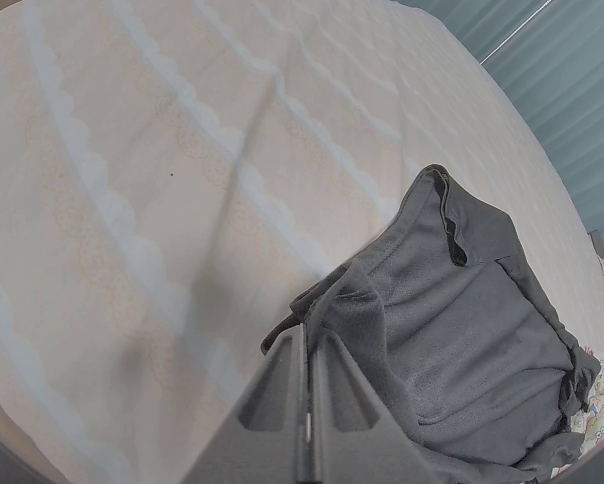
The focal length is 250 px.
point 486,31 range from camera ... 82.1 cm
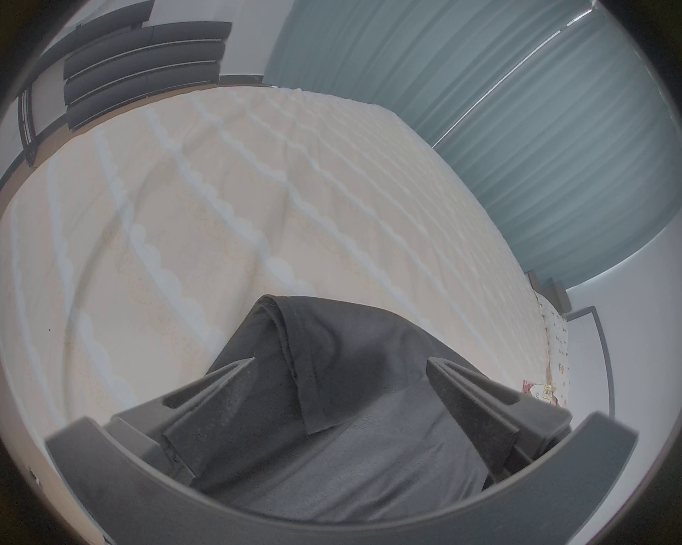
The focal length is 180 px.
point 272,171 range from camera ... 19.1 cm
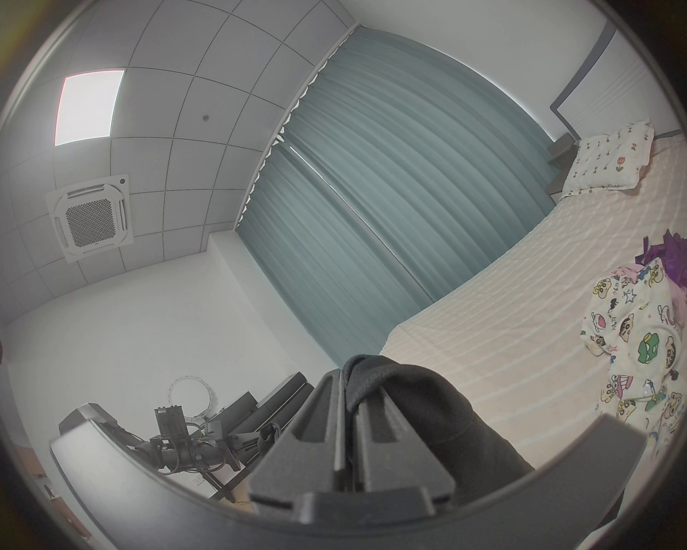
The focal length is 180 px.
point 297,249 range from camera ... 222.4 cm
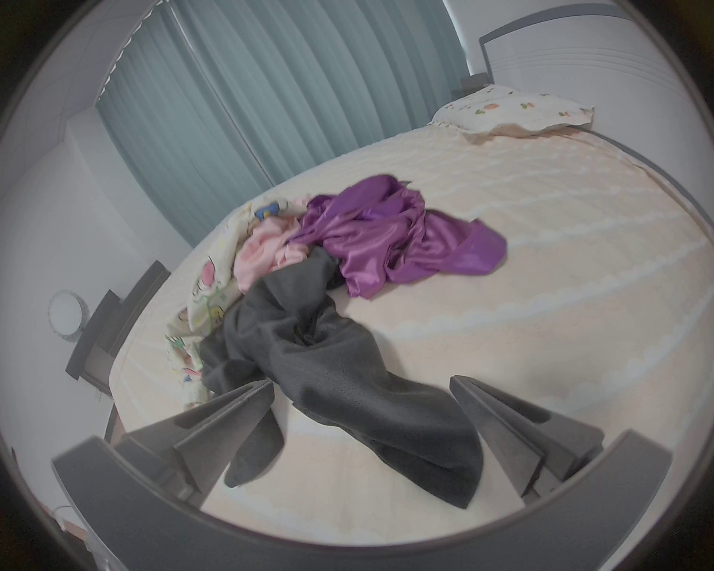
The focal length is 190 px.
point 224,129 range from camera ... 109.0 cm
